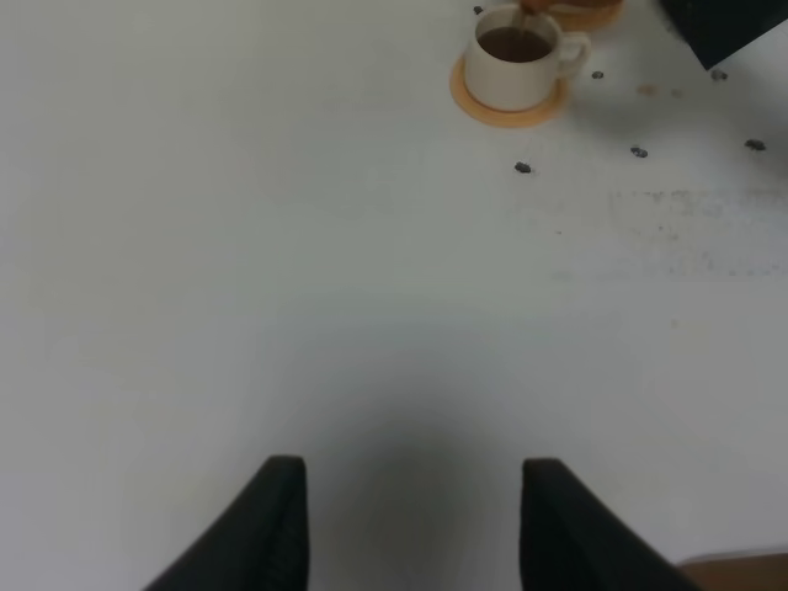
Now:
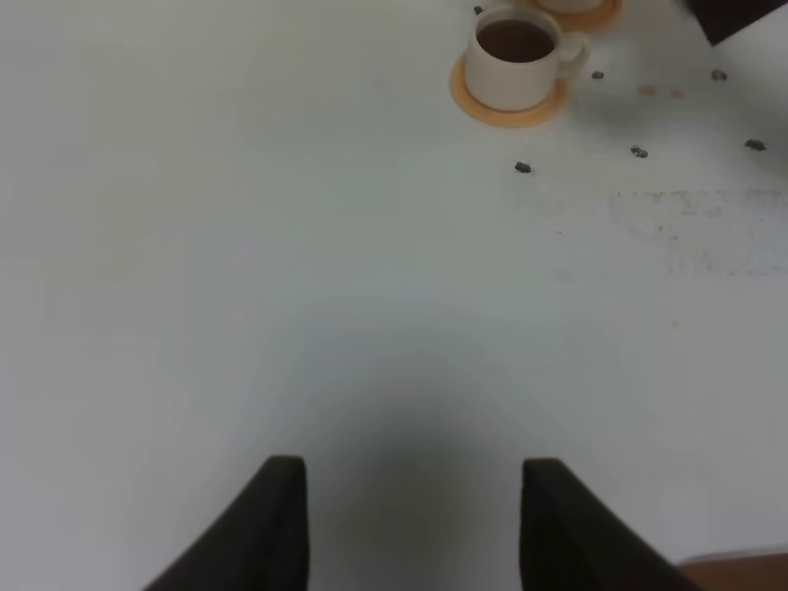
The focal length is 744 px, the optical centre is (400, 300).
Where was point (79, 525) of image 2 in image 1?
[78, 524]
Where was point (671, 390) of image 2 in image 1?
[672, 390]
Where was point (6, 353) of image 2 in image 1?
[5, 353]
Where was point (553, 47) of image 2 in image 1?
[552, 48]
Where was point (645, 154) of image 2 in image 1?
[645, 154]
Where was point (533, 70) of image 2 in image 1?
[533, 71]
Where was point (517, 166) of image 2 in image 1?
[517, 166]
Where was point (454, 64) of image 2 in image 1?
[454, 64]
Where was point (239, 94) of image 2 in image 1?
[239, 94]
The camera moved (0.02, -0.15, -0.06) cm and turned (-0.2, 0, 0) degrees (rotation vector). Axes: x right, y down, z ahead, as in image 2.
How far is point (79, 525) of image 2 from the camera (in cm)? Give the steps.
Match in image 1: (78, 524)
Lens distortion: small
Corrected for the turn = (78, 524) rotated by (0.2, 0, 0) degrees = (78, 521)
Parallax in y = 521 - 525 = -4 px, too small to triangulate
Depth by eye: about 32.9 cm
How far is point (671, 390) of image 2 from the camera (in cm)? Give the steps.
Match in image 1: (672, 390)
Lens distortion: small
Corrected for the turn = (672, 390) rotated by (0.2, 0, 0) degrees = (672, 387)
Parallax in y = 387 - 390 = -3 px, too small to triangulate
Depth by eye: about 37.3 cm
